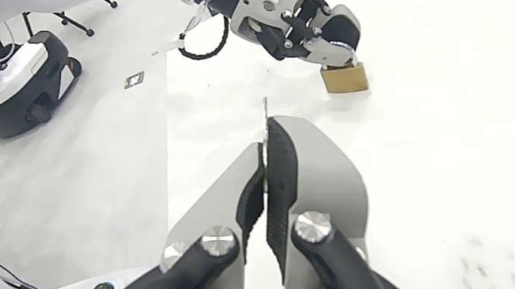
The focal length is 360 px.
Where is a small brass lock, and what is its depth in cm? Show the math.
Location: (342, 80)
Opposite edges: (324, 83), (366, 75)
Span in pixels = √((366 - 324)² + (83 - 75)²) = 43 px
Real span ≈ 4.3 cm
Depth = focal length × real span / span in pixels = 360 × 4.3 / 43 = 36.0 cm
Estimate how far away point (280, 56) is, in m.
0.339
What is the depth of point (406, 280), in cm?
24.3
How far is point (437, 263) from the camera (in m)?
0.242
